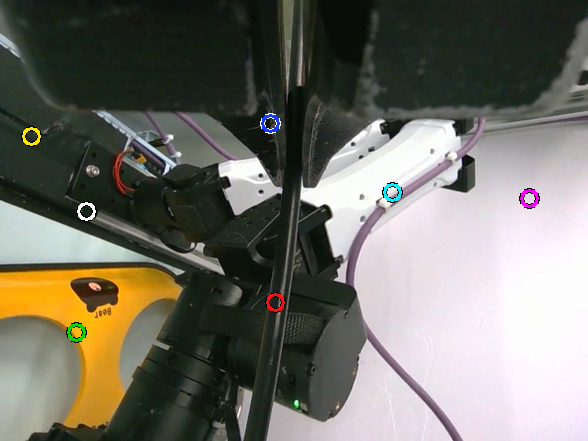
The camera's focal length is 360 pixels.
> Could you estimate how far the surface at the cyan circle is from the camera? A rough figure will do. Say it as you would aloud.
thirty-one centimetres
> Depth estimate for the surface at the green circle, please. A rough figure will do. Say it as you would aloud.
thirty-five centimetres
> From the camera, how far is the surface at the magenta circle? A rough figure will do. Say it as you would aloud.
fifty-seven centimetres
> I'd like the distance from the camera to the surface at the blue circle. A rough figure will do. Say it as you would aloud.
eight centimetres
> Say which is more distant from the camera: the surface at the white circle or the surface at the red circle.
the surface at the white circle
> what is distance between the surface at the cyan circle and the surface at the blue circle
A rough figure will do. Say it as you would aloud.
twenty-five centimetres
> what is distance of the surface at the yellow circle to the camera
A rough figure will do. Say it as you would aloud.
thirty-six centimetres
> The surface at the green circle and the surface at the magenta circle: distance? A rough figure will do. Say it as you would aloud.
sixty-five centimetres
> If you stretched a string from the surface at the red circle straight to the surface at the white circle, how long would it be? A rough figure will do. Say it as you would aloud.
thirty-nine centimetres
